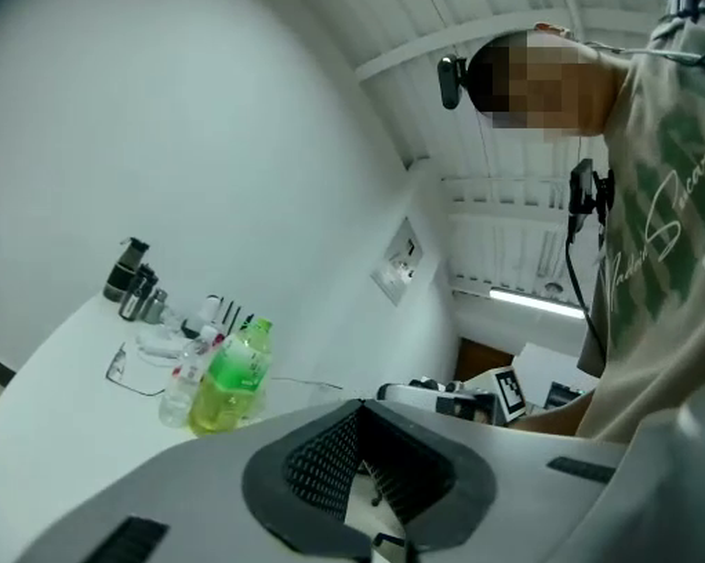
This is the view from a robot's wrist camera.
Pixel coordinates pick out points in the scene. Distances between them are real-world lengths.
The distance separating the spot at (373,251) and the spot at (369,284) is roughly 0.24 metres.
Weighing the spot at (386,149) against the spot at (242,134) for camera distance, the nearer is the spot at (242,134).
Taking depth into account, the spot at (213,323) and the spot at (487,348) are 5.47 metres apart.
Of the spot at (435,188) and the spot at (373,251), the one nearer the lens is the spot at (373,251).
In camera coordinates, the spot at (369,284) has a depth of 1.46 metres.
